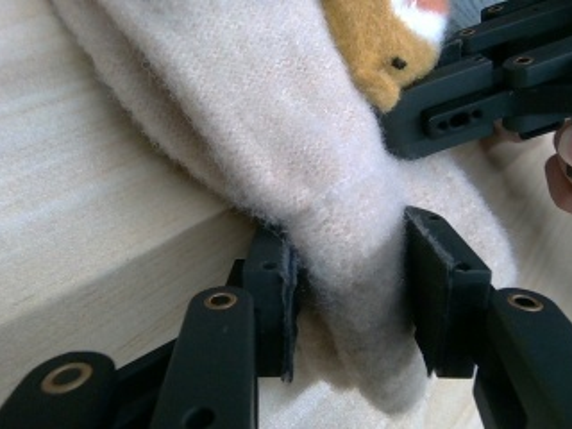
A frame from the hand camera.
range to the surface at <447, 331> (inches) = 3
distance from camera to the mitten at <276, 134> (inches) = 4
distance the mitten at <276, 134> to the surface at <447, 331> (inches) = 2
